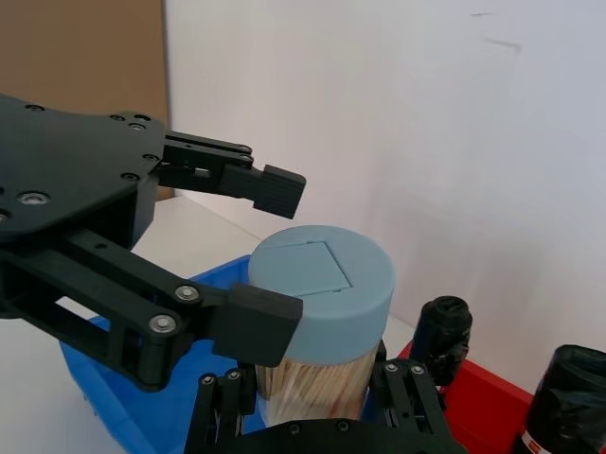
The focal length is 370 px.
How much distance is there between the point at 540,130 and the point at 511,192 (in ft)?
0.21

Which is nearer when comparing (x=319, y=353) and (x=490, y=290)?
(x=319, y=353)

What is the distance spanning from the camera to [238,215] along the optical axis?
70.2 cm

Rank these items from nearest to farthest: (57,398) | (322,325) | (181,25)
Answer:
(322,325), (57,398), (181,25)

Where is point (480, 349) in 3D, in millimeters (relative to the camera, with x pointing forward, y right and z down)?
(454, 219, 150)

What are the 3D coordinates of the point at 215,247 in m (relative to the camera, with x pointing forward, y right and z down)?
(0.645, -0.149, 0.034)

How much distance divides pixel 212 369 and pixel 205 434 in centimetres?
31.7

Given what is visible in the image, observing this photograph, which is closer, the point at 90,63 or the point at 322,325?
the point at 322,325

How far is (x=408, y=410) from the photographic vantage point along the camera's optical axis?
0.12 metres

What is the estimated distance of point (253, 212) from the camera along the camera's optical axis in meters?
0.67

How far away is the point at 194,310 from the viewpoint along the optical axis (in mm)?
82

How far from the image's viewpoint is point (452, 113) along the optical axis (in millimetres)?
400

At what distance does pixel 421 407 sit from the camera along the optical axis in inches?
4.85

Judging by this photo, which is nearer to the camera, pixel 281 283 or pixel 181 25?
pixel 281 283

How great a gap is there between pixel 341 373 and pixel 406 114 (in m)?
0.38

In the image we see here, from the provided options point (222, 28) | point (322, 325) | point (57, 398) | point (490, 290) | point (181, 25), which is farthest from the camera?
point (181, 25)

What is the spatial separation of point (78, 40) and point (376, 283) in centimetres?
67.5

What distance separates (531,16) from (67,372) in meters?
0.57

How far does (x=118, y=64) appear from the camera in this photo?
63.8 cm

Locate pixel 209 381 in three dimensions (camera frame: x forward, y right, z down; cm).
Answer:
(13.7, -3.4, 5.7)

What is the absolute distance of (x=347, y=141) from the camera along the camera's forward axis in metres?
0.50

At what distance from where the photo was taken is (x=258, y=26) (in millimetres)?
542

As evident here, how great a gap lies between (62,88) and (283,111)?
1.188 ft
